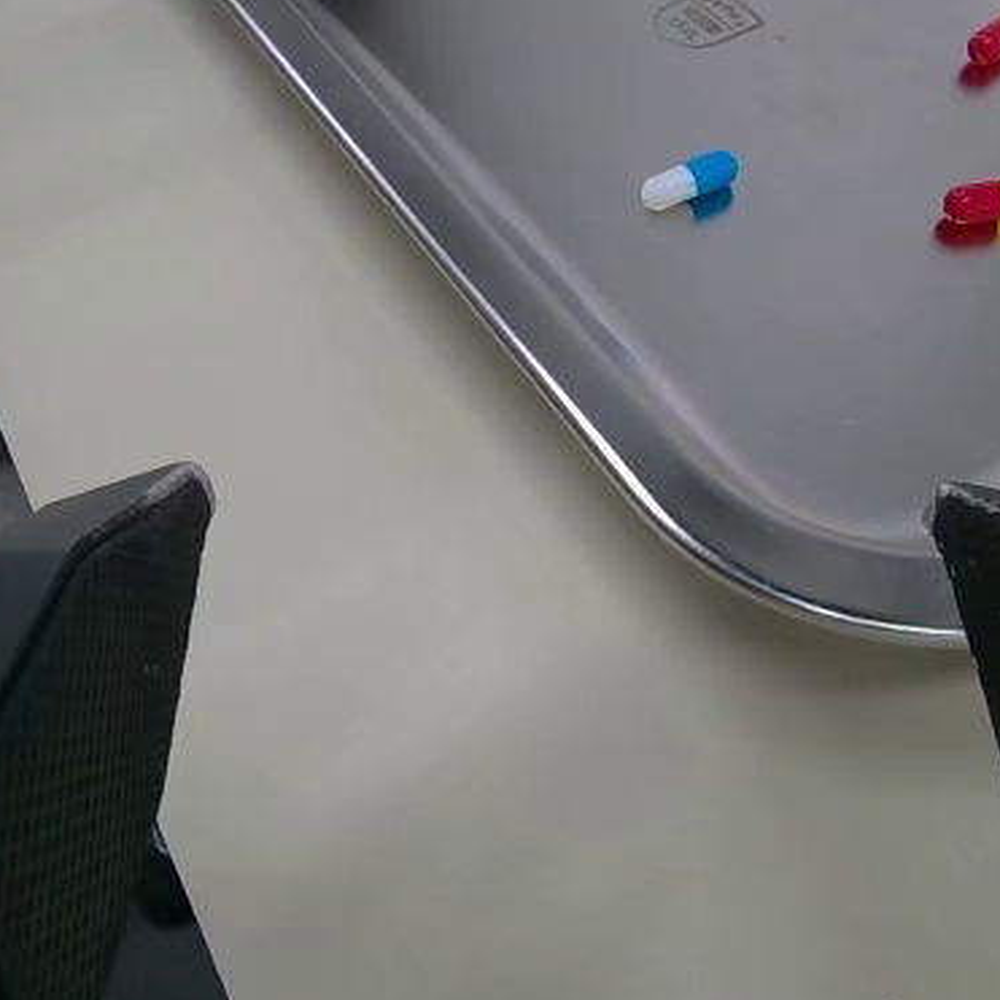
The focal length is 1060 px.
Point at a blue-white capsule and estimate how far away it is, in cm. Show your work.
Location: (704, 173)
Edge pixels: (641, 197), (737, 162)
Span in the image = sqrt((737 - 641)^2 + (197 - 162)^2) = 102 px
Physical span ≈ 2.0 cm
Distance from the camera = focal length * physical span / span in the image = 1060 * 2.0 / 102 = 20.8 cm
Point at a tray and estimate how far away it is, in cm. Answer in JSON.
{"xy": [502, 109], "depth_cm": 23.4}
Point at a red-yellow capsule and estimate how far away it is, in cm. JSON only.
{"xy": [993, 200], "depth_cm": 19.7}
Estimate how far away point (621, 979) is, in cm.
13.1
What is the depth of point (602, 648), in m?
0.16
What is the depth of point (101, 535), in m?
0.08
